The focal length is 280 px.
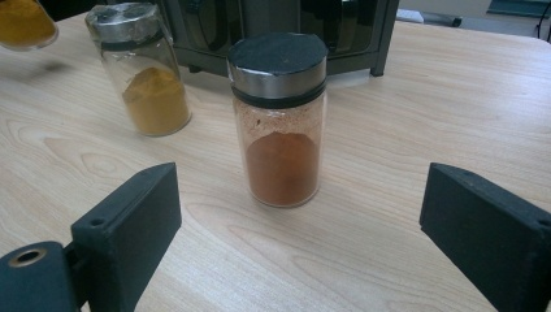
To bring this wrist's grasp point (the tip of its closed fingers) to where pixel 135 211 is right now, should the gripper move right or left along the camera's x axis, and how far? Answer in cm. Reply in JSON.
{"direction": "left", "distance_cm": 4.2}

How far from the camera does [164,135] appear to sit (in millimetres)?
276

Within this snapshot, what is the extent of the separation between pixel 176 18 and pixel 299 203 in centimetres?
27.2

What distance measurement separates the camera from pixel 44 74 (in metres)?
0.406

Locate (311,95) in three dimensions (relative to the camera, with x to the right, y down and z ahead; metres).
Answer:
(0.019, -0.031, 0.146)

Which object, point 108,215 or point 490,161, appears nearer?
point 108,215

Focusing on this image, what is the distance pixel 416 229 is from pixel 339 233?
0.167 feet

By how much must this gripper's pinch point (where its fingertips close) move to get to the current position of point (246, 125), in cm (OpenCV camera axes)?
(-2.5, -2.4, 5.1)

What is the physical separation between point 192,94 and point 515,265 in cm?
33.0

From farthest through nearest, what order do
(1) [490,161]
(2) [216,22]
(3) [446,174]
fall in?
(2) [216,22] > (1) [490,161] > (3) [446,174]

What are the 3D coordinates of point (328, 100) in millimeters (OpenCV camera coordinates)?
(58, -61, 311)

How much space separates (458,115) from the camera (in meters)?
0.279

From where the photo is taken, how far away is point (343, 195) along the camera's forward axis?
0.700ft

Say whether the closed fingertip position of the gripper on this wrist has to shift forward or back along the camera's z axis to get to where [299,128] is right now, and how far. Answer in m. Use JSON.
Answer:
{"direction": "forward", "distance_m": 0.045}

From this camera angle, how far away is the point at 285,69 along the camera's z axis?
0.448 feet

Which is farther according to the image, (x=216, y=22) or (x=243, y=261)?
(x=216, y=22)

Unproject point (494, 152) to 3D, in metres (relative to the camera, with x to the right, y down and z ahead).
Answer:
(0.186, -0.003, 0.238)

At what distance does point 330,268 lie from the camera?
0.565 feet

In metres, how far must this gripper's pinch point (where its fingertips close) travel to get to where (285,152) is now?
0.056

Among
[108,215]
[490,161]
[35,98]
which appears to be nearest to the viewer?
[108,215]

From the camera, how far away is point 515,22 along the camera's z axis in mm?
1249

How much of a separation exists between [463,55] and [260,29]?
0.283 m

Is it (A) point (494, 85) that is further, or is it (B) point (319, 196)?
(A) point (494, 85)

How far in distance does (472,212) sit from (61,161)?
1.032ft

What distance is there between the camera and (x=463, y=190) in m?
0.079

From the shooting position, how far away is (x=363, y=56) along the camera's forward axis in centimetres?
30.9
